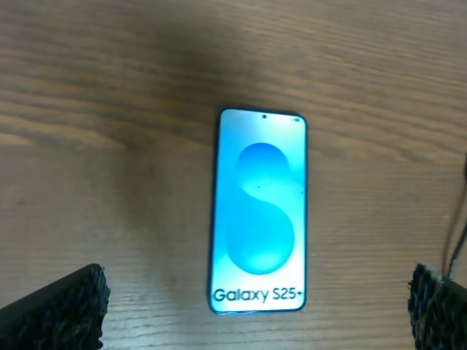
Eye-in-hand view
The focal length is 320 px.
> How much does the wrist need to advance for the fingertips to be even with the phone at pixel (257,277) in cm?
roughly 10.7 centimeters
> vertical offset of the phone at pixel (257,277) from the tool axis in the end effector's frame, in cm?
10.0 centimeters down
